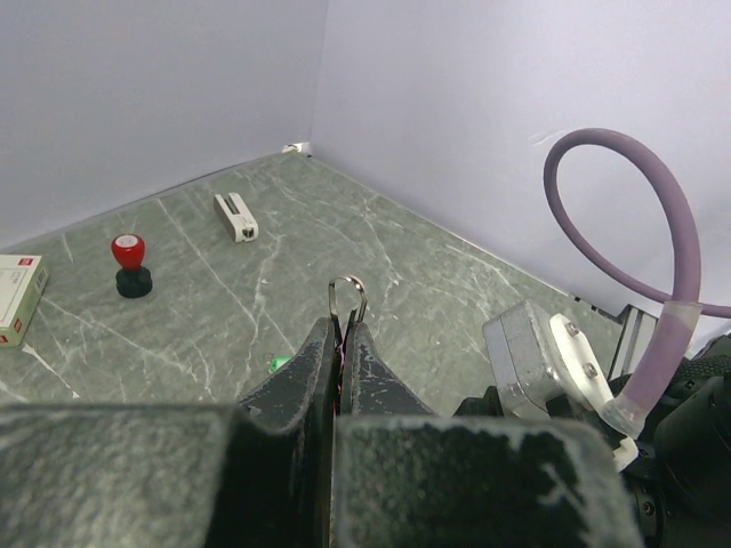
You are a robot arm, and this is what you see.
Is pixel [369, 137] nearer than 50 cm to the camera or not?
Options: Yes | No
No

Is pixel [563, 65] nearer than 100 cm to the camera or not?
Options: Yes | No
Yes

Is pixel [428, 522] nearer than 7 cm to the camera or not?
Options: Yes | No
Yes

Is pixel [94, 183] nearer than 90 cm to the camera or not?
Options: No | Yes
Yes

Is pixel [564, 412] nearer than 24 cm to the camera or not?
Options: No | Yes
Yes

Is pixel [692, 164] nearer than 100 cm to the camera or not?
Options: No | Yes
Yes

